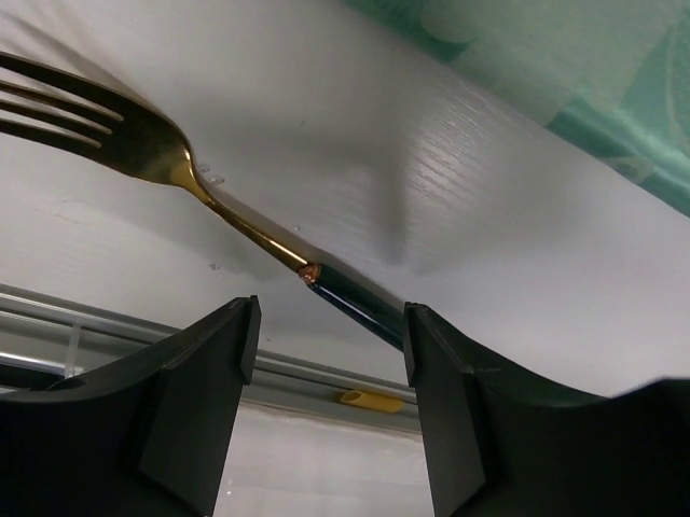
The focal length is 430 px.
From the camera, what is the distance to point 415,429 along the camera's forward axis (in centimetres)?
27.6

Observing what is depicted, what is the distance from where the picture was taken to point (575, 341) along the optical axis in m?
0.209

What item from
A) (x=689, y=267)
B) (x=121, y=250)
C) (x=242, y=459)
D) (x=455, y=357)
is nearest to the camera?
(x=455, y=357)

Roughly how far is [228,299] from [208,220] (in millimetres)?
42

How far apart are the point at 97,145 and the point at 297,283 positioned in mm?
80

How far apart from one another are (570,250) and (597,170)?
3.7cm

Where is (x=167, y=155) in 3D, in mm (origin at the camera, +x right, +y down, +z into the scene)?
(-49, -30, 117)

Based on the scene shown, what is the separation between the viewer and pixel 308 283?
15.2 centimetres

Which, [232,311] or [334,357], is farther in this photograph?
[334,357]

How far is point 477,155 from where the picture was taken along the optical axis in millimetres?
124

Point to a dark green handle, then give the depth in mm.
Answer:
(358,306), 163 mm

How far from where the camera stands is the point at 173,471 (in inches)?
3.31

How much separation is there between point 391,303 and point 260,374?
0.084 meters

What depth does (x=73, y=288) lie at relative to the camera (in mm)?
157

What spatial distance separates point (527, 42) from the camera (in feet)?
0.330

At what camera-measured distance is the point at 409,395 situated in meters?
0.254

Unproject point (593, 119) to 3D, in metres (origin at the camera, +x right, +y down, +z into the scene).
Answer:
(0.069, -0.040, 0.116)

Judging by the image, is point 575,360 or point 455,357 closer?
point 455,357
